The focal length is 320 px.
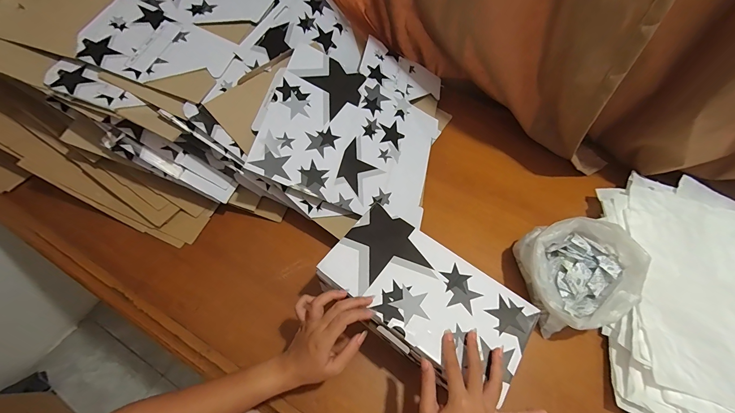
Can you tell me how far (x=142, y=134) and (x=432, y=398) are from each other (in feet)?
1.806

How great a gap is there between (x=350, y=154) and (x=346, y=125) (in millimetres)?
58

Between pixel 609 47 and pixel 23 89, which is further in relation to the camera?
pixel 23 89

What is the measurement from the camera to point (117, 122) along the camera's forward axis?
0.475 meters

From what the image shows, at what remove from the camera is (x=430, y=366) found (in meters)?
0.379

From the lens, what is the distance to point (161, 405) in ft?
1.118

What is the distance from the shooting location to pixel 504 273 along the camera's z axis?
0.560m

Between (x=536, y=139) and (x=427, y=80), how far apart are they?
0.271m

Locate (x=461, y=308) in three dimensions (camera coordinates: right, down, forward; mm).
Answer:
(127, 138, 427)

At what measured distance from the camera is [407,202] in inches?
23.61

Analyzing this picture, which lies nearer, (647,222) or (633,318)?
(633,318)

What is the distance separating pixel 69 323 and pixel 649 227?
65.61 inches

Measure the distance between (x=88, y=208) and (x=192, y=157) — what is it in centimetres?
24.2

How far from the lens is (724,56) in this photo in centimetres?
45.5

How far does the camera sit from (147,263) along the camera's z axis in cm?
54.1

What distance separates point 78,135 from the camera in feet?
1.679

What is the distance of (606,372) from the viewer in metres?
0.481

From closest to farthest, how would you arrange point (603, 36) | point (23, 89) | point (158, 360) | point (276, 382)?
point (276, 382) < point (603, 36) < point (23, 89) < point (158, 360)

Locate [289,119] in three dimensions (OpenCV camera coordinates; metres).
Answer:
(-0.134, -0.149, 0.542)

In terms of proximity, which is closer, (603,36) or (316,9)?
(603,36)

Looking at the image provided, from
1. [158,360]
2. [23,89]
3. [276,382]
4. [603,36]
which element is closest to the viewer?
[276,382]

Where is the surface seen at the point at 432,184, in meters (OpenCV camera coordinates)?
(0.130, -0.044, 0.632)

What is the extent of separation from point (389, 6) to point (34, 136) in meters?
0.739
